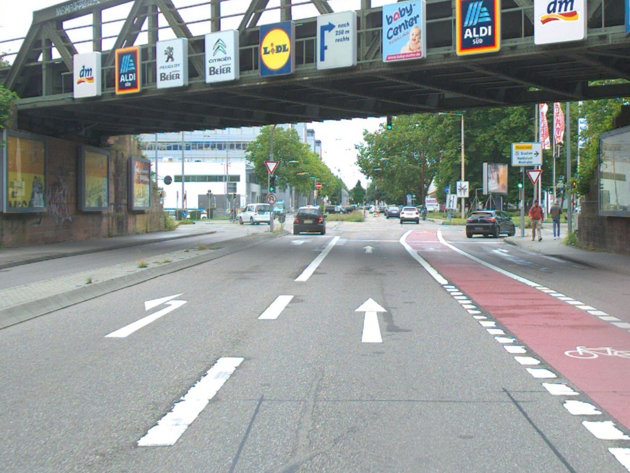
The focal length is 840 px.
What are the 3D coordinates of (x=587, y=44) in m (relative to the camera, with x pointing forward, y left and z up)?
(19.15, -6.37, 4.28)

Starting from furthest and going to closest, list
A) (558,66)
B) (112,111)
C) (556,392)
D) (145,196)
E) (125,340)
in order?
(145,196), (112,111), (558,66), (125,340), (556,392)

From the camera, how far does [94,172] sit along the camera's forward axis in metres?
40.4

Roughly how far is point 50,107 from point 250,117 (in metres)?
8.36

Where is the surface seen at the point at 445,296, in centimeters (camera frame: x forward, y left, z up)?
(1527, -237, -104)

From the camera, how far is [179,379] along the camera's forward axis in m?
7.72

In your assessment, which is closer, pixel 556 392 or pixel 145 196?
pixel 556 392

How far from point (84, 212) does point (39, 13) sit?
9694 millimetres

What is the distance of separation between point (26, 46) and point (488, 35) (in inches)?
774

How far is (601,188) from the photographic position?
1252 inches

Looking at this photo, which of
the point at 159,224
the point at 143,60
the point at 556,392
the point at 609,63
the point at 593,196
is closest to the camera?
the point at 556,392

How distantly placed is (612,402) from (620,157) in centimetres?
2228

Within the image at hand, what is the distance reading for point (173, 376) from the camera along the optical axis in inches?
310

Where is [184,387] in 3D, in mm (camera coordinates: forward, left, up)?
(7381, 1111, -1227)

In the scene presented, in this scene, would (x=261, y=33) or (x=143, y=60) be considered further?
(x=143, y=60)

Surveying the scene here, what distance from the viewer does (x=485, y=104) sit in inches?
1215

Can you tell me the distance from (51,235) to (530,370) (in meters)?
30.3

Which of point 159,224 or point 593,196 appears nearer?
point 593,196

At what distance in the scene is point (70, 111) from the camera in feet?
108

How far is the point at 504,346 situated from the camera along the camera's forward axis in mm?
9547

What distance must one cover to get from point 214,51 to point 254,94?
2456 millimetres

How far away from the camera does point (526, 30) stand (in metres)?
21.2

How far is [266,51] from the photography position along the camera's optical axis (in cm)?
2507
